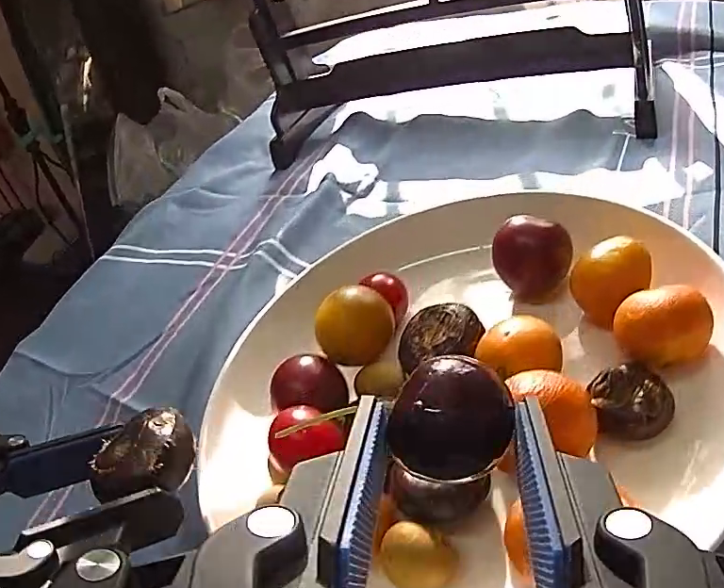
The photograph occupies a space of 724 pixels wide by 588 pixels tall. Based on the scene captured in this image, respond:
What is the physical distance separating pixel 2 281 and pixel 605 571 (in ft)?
10.54

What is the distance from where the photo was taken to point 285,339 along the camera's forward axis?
32.0 cm

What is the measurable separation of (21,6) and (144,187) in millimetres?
940

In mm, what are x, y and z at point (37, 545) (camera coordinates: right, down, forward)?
(-95, 71, 135)

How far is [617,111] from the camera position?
42.6cm

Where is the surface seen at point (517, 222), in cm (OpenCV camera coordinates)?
(7.8, -3.6, 28.4)

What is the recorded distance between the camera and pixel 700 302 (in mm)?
208

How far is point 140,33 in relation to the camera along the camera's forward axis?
149.0 centimetres

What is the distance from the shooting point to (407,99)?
557 millimetres

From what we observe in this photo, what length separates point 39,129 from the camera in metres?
1.84

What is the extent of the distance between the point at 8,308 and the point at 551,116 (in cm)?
265.6

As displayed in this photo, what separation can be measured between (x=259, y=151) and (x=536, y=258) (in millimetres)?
392

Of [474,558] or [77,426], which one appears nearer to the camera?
[474,558]

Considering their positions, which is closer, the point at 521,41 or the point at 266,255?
the point at 266,255

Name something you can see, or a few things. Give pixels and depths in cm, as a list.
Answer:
- glossy dark cherry (451, 416): 12.7 cm

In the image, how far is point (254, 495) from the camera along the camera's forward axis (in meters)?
0.25

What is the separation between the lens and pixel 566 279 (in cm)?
29.1

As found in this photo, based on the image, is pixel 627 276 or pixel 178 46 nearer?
pixel 627 276
